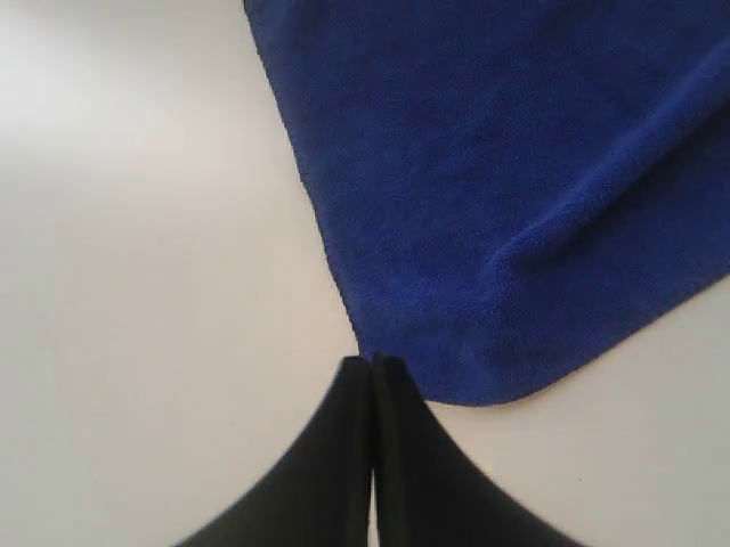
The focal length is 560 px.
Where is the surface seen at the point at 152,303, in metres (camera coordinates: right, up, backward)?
(-0.121, -0.032, -0.325)

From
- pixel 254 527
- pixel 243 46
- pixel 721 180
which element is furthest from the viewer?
pixel 243 46

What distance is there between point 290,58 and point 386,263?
0.12m

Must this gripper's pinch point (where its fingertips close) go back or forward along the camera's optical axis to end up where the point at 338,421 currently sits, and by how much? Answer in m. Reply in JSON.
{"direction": "back", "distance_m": 0.031}

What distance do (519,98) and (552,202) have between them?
0.05 m

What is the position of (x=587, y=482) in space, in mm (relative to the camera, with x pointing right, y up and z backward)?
(95, -99, -238)

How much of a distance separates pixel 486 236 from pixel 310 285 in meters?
0.09

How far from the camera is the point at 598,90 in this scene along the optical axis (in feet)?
0.80

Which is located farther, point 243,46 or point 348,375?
point 243,46

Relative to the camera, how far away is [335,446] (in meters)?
0.08

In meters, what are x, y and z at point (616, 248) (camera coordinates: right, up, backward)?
(0.106, 0.000, -0.236)

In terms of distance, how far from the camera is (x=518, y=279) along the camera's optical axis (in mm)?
242

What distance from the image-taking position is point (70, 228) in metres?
0.35

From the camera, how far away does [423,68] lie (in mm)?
272

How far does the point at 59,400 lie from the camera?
344 mm

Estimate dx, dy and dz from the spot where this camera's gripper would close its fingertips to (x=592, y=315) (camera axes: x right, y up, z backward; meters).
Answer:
(0.094, 0.004, -0.116)

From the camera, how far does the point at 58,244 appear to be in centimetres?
35.4

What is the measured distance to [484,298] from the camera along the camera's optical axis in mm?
246

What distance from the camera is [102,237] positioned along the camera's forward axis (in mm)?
342

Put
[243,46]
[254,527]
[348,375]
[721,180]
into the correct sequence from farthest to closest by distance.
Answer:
[243,46] > [721,180] > [348,375] > [254,527]

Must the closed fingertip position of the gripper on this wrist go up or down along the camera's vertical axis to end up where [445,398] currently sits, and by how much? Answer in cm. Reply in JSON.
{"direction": "down", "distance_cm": 3.5}

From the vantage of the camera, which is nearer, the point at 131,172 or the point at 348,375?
the point at 348,375

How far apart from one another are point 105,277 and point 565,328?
26.0 centimetres

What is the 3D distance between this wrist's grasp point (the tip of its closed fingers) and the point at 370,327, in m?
0.15

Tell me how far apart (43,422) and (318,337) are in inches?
7.60

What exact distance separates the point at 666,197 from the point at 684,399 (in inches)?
3.22
